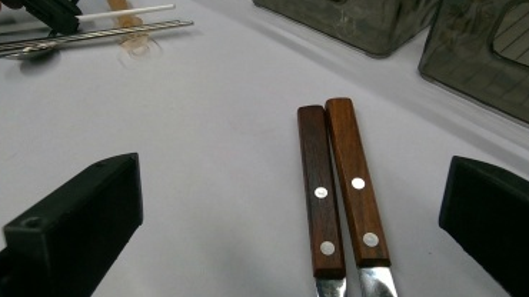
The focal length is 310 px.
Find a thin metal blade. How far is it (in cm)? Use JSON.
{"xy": [378, 293], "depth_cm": 11.7}
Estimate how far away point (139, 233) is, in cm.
15.3
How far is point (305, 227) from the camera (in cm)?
14.4
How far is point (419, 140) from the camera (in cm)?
16.8
